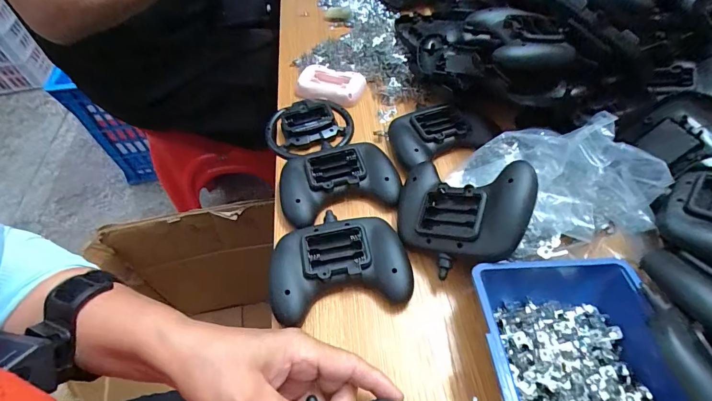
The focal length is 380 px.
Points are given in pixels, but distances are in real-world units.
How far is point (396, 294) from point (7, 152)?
1904mm

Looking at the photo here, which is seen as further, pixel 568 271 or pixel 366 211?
pixel 366 211

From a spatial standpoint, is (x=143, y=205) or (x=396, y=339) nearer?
(x=396, y=339)

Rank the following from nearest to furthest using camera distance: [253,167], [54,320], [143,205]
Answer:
[54,320] → [253,167] → [143,205]

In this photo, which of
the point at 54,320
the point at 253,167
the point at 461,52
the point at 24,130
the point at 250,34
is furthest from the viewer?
the point at 24,130

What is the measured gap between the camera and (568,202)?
320 millimetres

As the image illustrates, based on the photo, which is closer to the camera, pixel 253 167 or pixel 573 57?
pixel 573 57

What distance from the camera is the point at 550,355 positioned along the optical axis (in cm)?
27.9

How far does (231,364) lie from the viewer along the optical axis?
22.8 centimetres

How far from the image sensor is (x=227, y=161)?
838 mm

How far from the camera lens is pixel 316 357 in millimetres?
246

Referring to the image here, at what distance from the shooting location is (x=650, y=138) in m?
0.363

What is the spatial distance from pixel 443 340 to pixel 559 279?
104mm

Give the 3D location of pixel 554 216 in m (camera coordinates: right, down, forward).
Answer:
(0.166, 0.013, 0.318)

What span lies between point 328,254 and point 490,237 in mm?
139

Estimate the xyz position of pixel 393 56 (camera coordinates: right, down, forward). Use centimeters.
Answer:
(5.1, -19.5, 51.4)

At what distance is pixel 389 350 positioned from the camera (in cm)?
31.1

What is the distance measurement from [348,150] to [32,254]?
29.0 centimetres

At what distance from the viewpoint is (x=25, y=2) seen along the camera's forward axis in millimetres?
454

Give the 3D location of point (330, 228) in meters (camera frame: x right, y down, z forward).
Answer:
(-0.024, 0.026, 0.353)

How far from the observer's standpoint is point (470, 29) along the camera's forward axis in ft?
1.642

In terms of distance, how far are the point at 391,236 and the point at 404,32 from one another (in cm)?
33.2

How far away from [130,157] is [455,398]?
1313mm
